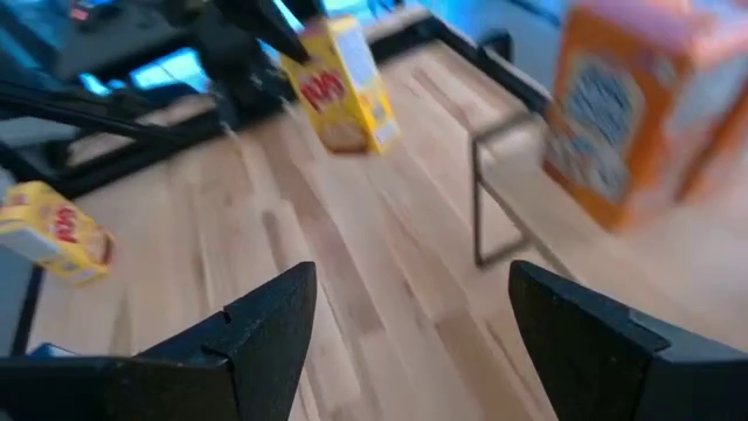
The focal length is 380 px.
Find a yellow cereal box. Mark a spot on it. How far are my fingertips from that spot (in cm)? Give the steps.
Where the fingertips would meet: pixel (417, 275), depth: about 10.9 cm
Yellow cereal box: pixel (48, 229), depth: about 44.6 cm
Ahead = object depth - fingertip depth = 44.6 - 10.9 = 33.7 cm
Right of the fingertips: about -40.6 cm
Down from the fingertips: about 0.4 cm
Distance = sqrt(ahead^2 + right^2 + down^2) = sqrt(33.7^2 + (-40.6)^2 + 0.4^2) = 52.8 cm
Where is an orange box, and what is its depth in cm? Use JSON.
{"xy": [652, 62], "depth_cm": 16.2}
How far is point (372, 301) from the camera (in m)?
0.41
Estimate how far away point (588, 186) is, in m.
0.24
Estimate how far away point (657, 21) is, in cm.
16.0
